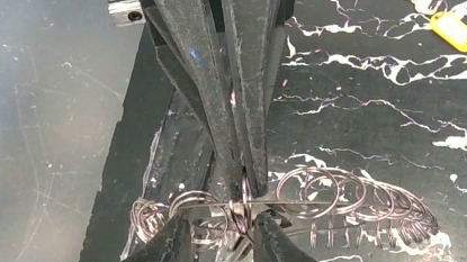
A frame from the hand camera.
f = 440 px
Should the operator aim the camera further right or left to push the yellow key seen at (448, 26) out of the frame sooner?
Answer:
left
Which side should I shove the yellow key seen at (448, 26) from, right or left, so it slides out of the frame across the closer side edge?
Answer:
left
